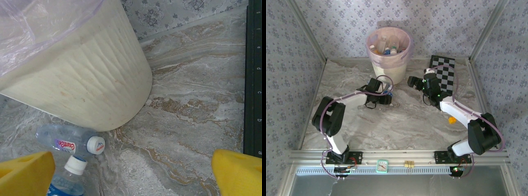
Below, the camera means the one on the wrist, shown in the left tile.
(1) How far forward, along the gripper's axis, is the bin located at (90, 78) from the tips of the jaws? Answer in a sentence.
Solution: Counting only the direction the gripper points, the bin located at (90, 78) is ahead of the jaw tips by 13.4 cm.
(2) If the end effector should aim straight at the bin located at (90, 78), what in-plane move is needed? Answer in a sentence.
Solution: Relative to where the gripper currently aims, the bin located at (90, 78) lies 5.5 cm to the left and 0.6 cm up.
